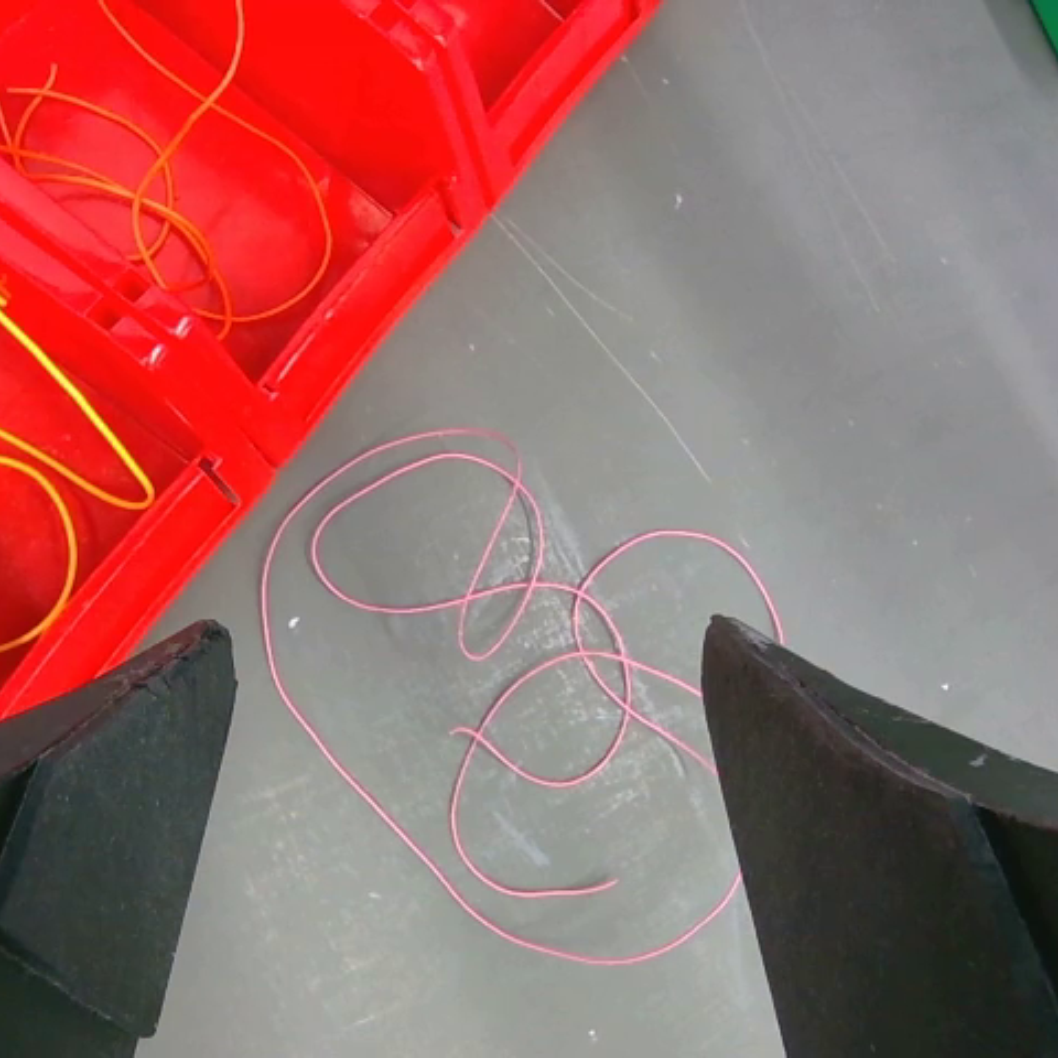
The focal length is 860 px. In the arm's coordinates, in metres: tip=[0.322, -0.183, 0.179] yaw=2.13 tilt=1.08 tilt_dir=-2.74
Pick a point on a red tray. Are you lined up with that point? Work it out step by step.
Red tray: pixel (415, 104)
Spot straight below the gripper: (342, 666)
Error right in the image ≈ 0.010 m
Error up in the image ≈ 0.172 m
Image right, in the arm's axes = (cos(yaw), sin(yaw)) = (cos(2.13), sin(2.13)) = (-0.531, 0.848)
Image up, in the arm's axes = (-sin(yaw), cos(yaw)) = (-0.848, -0.531)
Move = error right × image right + error up × image up = 0.010 × (-0.531, 0.848) + 0.172 × (-0.848, -0.531) = (-0.151, -0.083) m
New position = tip + move = (0.322, -0.183) + (-0.151, -0.083) = (0.171, -0.266) m
Distance to move = √((-0.151)² + (-0.083)²) = 0.172 m
Lined up (within 0.02 m)? 0.172 ≥ 0.02, so no
